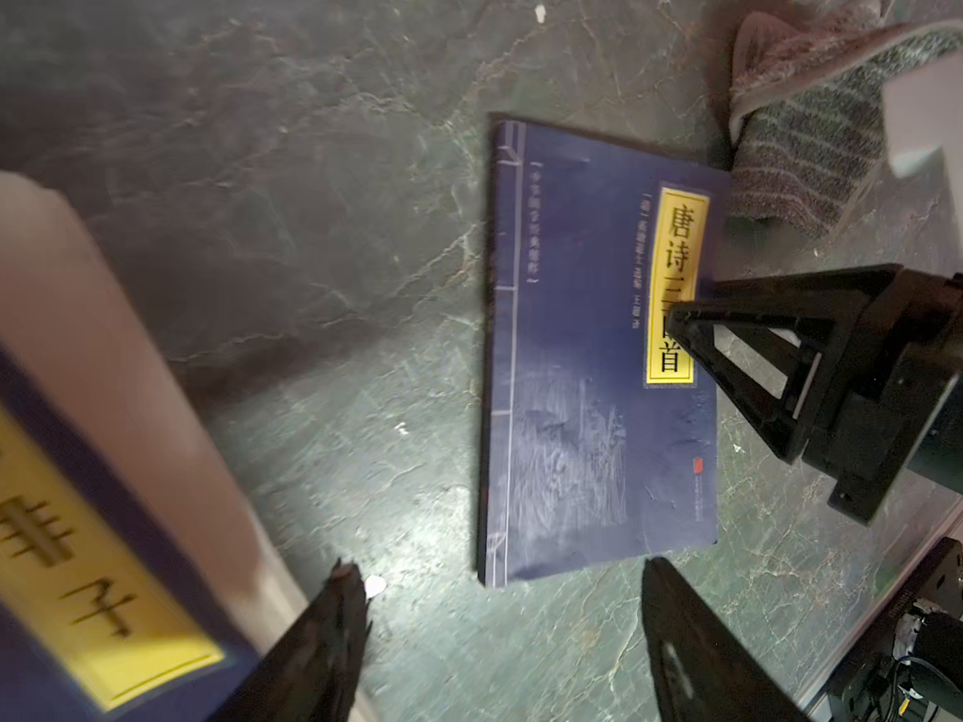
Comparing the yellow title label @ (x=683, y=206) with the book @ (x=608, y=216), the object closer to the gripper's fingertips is the book.
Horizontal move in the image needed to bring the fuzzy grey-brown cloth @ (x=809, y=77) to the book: left.
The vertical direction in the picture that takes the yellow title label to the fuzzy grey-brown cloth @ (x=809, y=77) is up.
